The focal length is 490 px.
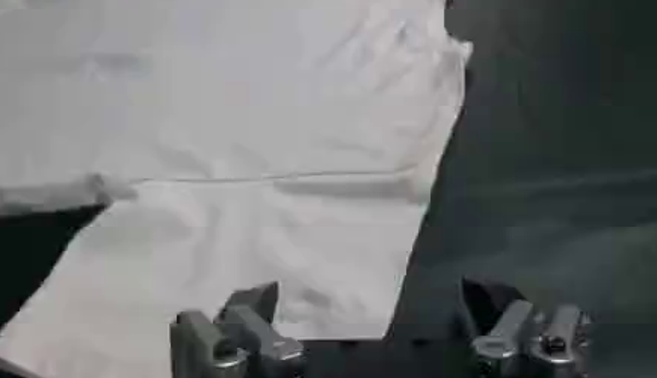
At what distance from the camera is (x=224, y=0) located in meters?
0.504

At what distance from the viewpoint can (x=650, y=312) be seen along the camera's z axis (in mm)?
213

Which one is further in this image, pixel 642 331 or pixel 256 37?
pixel 256 37

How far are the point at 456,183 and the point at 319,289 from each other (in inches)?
4.04

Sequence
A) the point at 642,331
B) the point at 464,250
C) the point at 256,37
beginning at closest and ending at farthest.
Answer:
the point at 642,331 → the point at 464,250 → the point at 256,37

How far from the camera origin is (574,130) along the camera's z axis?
0.301m

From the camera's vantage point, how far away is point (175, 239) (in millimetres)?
280

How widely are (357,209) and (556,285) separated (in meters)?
0.109

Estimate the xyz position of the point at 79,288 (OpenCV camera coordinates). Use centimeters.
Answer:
(-13.0, 5.2, 26.5)

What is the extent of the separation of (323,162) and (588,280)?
6.25 inches

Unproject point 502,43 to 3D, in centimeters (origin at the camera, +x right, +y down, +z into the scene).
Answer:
(13.8, -11.6, 38.1)

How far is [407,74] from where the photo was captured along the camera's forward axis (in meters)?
0.362

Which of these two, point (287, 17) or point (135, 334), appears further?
point (287, 17)

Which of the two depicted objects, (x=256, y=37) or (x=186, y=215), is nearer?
(x=186, y=215)

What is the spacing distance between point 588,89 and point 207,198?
0.263 meters

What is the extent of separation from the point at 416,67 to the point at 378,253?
6.69 inches

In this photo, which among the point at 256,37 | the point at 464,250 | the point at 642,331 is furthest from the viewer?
the point at 256,37

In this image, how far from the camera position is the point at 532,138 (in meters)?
0.302

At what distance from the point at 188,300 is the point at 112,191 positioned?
10.9 centimetres

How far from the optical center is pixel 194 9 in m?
0.496

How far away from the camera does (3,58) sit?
47.7 centimetres

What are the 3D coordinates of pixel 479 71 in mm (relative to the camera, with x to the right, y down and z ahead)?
(113, -87, 359)

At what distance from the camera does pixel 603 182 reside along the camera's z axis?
0.269 metres
